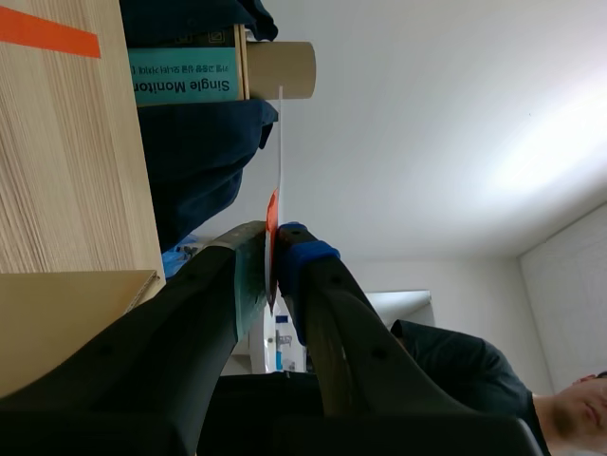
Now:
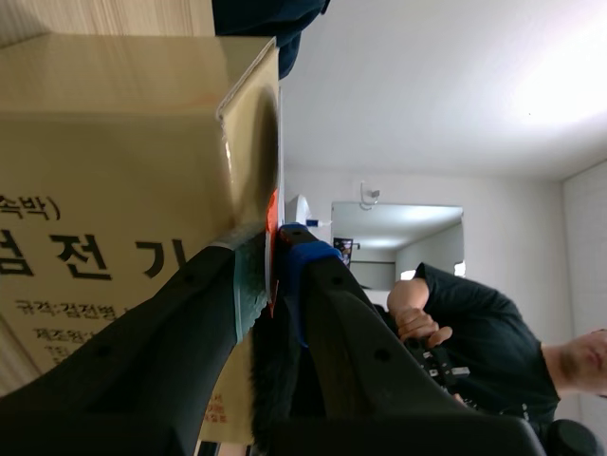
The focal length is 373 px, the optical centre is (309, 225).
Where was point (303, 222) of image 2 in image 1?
[273, 318]
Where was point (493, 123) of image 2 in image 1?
[445, 211]
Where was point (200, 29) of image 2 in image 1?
[131, 193]
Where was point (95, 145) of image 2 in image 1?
out of view
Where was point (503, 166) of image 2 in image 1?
[461, 248]
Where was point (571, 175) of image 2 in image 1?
[526, 250]
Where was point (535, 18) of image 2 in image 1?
[462, 126]
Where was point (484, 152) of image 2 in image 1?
[441, 236]
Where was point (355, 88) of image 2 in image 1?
[312, 189]
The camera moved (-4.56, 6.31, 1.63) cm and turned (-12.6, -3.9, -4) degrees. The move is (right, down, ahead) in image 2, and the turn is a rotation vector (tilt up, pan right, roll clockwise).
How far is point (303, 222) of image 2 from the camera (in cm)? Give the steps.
Match in image 1: (273, 318)
Lens distortion: small
Corrected for the turn = (273, 318) rotated by (12.6, 3.9, 4) degrees = (296, 232)
Parallax in y = 232 - 222 = 10 px
Pixels from centre = 232 - 225 = 7 px
Depth = (focal length * move down - pixels from centre * move ahead) / parallax = (373 * 6.31 - 7 * 1.63) / 10 = (2353.63 - 11.41) / 10 = 2342.22 / 10 = 234.2 cm
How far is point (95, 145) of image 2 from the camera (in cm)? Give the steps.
Match in image 1: out of view, so can't triangulate
Depth by eye: about 9.8 cm
